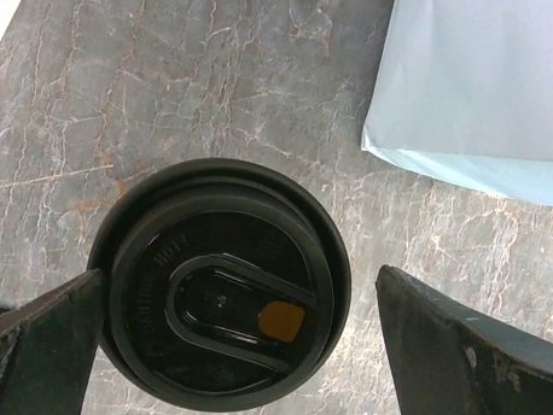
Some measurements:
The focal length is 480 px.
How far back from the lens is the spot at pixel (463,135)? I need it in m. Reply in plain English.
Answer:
The z-distance from the camera to the spot at pixel (463,135) is 0.162 m.
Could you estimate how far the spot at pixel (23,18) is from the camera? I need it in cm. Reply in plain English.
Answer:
Relative to the camera, the spot at pixel (23,18) sits at a depth of 23.8 cm.
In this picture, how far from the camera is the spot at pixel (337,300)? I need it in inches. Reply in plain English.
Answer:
Looking through the camera, the spot at pixel (337,300) is about 6.3 in away.
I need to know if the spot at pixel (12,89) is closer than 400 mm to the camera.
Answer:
Yes.
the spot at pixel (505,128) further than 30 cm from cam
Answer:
No.
